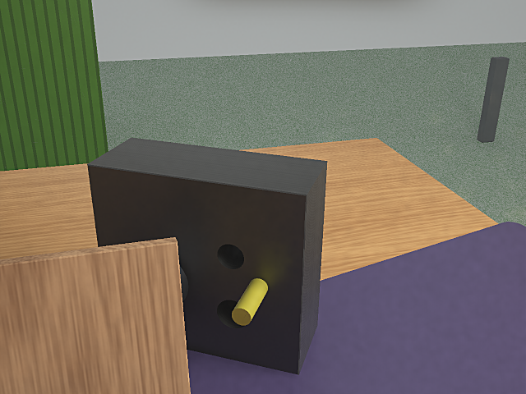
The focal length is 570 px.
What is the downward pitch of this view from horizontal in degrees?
25
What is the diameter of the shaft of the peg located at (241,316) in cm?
1.0
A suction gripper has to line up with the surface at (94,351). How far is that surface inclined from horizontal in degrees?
79
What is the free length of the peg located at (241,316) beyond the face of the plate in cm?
2.6
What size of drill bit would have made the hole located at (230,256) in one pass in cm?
1.4
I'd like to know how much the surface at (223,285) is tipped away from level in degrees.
90
